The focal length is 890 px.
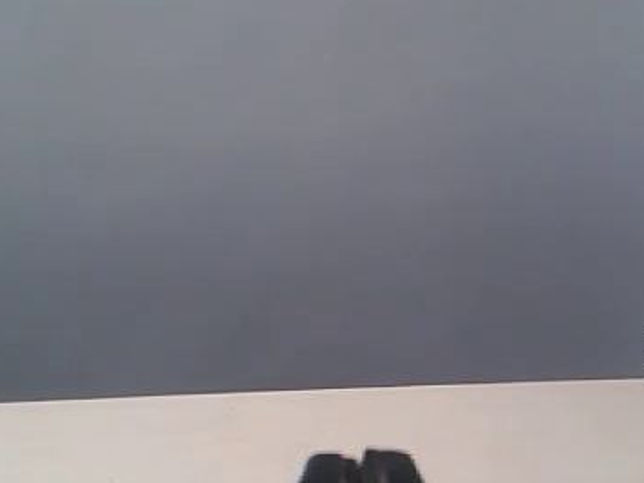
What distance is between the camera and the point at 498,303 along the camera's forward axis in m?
0.97

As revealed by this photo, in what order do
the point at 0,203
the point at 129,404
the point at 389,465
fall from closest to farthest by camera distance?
the point at 389,465 → the point at 129,404 → the point at 0,203

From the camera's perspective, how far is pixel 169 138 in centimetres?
89.0

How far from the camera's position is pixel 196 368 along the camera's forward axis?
0.96 meters

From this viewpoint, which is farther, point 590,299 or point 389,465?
point 590,299

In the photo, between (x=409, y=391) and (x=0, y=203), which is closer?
(x=409, y=391)

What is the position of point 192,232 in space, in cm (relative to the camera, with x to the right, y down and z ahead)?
(-13.2, -0.9, 92.0)

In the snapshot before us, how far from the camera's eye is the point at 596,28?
0.90 metres

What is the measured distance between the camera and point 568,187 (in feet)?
3.09

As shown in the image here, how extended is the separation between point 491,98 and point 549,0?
108mm

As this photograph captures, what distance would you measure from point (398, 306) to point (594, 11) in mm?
362

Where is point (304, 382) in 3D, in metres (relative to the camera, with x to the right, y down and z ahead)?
(-0.019, 0.156, 0.982)

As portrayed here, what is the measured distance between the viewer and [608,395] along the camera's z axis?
0.68m

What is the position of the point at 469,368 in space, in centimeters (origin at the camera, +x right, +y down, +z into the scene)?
(16.6, 14.3, 99.4)

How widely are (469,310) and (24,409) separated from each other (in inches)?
19.07

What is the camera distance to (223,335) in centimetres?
95.6

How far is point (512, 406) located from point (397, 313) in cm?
30.7

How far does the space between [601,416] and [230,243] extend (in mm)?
430

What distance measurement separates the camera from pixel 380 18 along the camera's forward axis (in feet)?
2.87

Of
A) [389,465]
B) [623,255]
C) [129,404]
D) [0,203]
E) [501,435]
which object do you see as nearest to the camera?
[389,465]

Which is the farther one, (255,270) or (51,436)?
(255,270)

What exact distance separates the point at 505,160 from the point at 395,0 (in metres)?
0.20

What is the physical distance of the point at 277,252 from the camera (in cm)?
93.4
